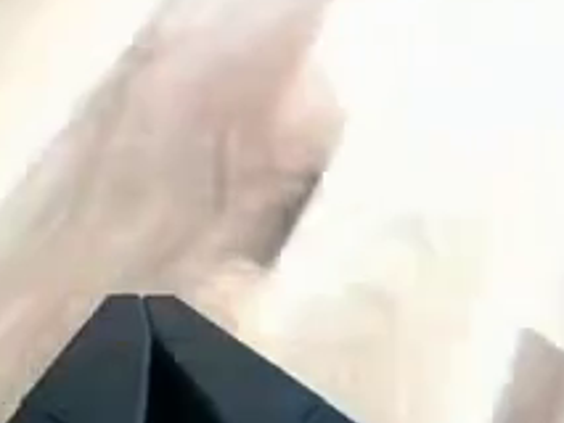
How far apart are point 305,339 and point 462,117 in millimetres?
64

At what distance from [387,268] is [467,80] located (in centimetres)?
5.2

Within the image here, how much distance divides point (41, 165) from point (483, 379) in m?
0.08

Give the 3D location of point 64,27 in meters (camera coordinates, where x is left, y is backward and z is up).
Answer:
(0.039, -0.151, 0.034)

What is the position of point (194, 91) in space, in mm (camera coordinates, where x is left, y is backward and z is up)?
(16, -158, 22)

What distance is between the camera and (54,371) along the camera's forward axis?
8.0cm

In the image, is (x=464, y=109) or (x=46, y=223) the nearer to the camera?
(x=46, y=223)

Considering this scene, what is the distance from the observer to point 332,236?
0.16m

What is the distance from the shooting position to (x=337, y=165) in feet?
0.54

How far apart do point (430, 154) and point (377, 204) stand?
0.02 metres

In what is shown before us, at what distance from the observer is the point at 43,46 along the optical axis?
14.8 centimetres

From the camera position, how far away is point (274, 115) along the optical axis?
0.535 ft

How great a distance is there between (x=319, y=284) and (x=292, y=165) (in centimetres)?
2.3

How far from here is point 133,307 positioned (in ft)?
0.33

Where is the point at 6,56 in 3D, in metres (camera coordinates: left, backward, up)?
(0.048, -0.143, 0.027)

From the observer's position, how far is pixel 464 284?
16.3 cm

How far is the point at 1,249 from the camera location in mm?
127

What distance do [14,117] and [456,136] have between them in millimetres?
88

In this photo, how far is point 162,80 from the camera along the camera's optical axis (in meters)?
0.16

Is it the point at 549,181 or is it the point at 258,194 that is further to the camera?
the point at 549,181
